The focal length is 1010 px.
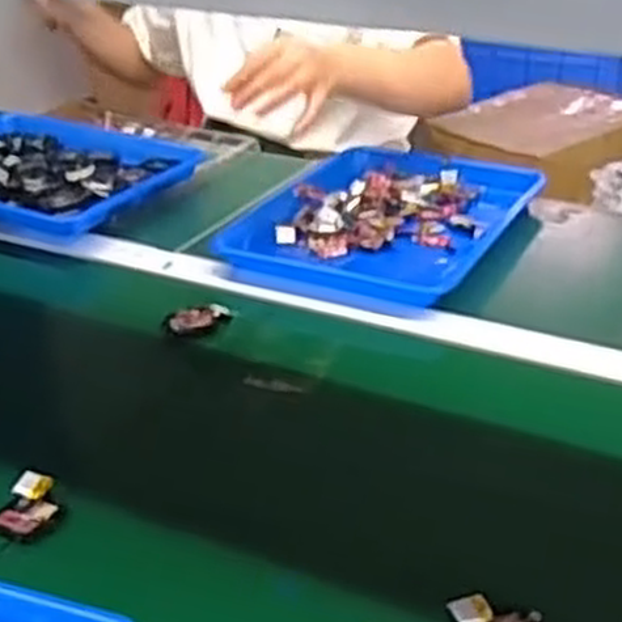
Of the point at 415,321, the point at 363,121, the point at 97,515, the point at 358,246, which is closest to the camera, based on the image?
the point at 97,515

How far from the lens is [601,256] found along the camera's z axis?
3.368 feet

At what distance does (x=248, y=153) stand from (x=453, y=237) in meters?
0.309

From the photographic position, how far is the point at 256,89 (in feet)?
3.074

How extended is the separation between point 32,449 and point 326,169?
104.3 cm

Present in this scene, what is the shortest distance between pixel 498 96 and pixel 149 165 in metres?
1.759

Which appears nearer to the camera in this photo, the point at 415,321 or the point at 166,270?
the point at 415,321

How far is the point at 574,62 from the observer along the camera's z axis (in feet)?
8.880

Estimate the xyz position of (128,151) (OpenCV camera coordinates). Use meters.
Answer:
(-0.207, -0.180, 1.177)

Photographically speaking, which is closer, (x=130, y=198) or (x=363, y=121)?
(x=130, y=198)

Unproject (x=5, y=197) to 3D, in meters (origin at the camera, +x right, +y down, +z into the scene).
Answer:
(-0.316, -0.117, 1.071)

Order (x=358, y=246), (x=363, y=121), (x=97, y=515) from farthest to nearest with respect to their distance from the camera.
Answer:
1. (x=363, y=121)
2. (x=358, y=246)
3. (x=97, y=515)

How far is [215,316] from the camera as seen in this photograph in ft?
2.911

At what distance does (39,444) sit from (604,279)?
1.247 meters

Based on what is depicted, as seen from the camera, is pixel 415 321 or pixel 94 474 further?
pixel 94 474

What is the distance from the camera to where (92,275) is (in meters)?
1.185

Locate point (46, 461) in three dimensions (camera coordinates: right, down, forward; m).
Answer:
(-0.491, 0.280, 1.869)

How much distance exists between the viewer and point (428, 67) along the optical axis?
1115 millimetres

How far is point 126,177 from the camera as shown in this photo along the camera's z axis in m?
1.092

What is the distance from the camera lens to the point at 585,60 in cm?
269.1

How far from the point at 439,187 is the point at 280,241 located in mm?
194

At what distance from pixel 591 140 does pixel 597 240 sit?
1.420 metres

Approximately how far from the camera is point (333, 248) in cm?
98.5
